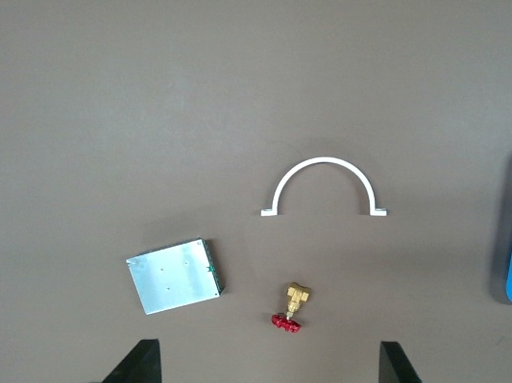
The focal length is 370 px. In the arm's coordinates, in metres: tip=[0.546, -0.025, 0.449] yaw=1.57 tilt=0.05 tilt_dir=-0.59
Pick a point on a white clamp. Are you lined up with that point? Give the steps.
White clamp: at (374, 211)
Where the gripper would land: (294, 222)
Error right in the picture ≈ 0.125 m
Error up in the picture ≈ 0.019 m
Picture right, in the arm's axes = (cos(yaw), sin(yaw)) = (cos(1.57), sin(1.57)) = (0.001, 1.000)
Picture up, in the arm's axes = (-sin(yaw), cos(yaw)) = (-1.000, 0.001)
Move = error right × picture right + error up × picture up = 0.125 × (0.001, 1.000) + 0.019 × (-1.000, 0.001) = (-0.019, 0.125) m
New position = tip + move = (0.546, -0.025) + (-0.019, 0.125) = (0.527, 0.100) m
Distance to move = √((-0.019)² + 0.125²) = 0.126 m
Lined up (within 0.02 m)? 0.126 ≥ 0.02, so no
